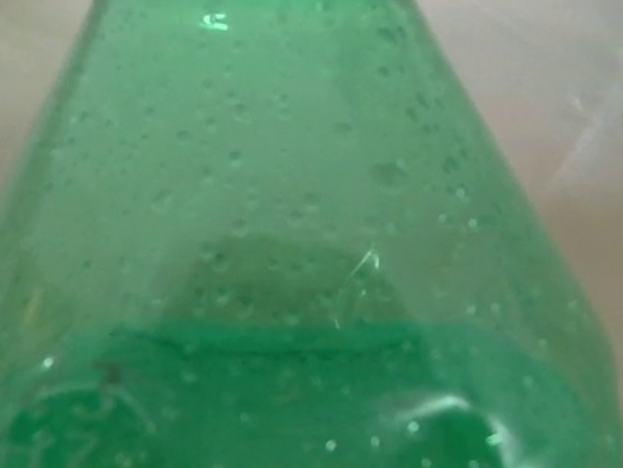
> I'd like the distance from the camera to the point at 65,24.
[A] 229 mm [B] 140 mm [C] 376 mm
[B]
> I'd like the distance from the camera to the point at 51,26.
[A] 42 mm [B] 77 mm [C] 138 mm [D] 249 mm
[C]
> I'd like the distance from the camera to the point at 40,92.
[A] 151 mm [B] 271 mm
[A]
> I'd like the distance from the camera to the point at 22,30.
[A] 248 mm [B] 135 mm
[B]
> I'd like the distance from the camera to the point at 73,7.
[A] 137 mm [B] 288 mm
[A]
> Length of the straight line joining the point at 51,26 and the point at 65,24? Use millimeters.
3 mm
